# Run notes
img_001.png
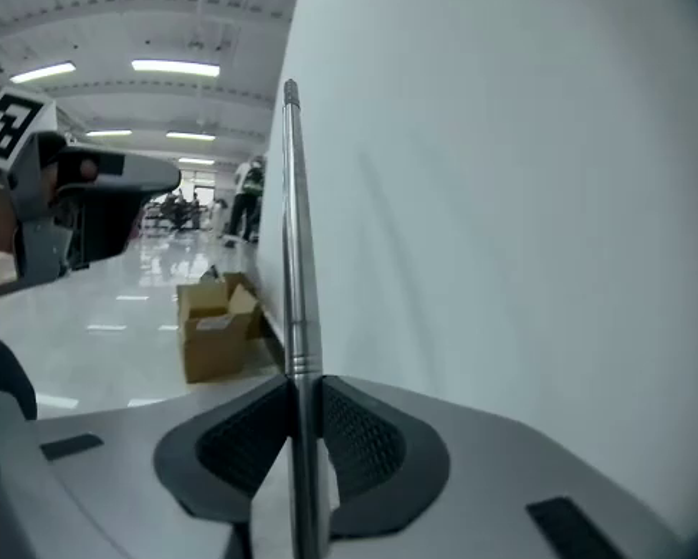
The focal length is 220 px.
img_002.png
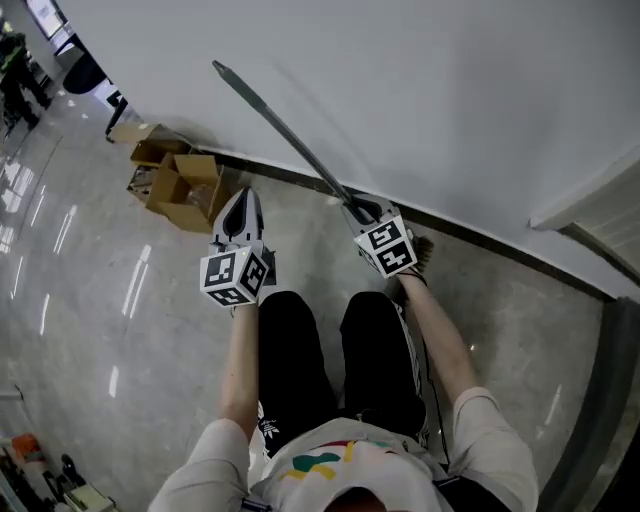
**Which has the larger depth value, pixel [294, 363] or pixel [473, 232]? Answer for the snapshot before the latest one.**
I think pixel [473, 232].

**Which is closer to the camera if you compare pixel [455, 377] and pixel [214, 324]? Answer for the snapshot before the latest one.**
Pixel [455, 377] is closer to the camera.

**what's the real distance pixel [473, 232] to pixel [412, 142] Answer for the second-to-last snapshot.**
I'd say 138 mm.

